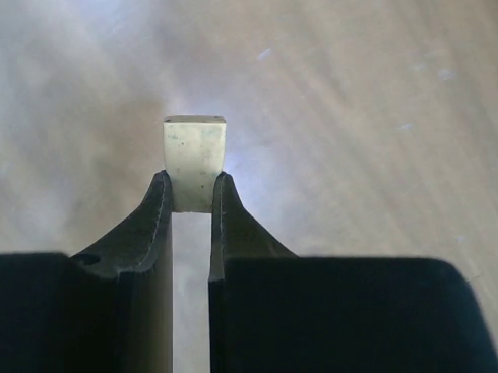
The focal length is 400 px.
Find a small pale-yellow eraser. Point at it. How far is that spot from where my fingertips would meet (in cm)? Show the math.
Where the fingertips would meet: pixel (196, 184), depth ≈ 14.9 cm
Small pale-yellow eraser: pixel (195, 147), depth ≈ 13.5 cm
Ahead = object depth - fingertip depth = 13.5 - 14.9 = -1.4 cm
Right of the fingertips ≈ 0.0 cm
Down from the fingertips ≈ -1.4 cm
Distance = √(ahead² + right² + down²) = √((-1.4)² + 0.0² + (-1.4)²) = 2.0 cm
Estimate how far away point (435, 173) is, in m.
0.26
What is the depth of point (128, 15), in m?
0.20
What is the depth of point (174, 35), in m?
0.21
